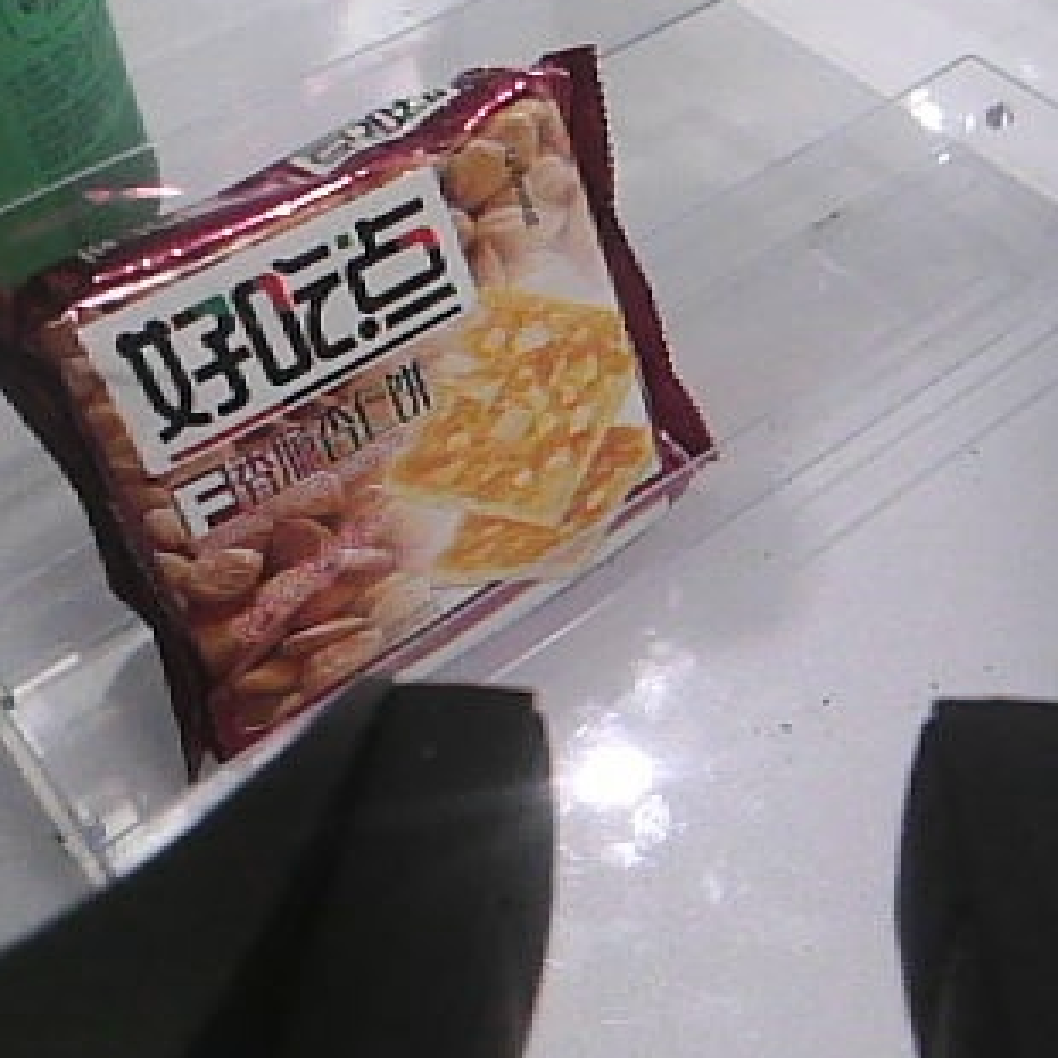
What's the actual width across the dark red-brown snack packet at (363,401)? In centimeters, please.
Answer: 13.5 cm
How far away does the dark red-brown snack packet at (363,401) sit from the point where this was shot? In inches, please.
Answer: 14.3 in
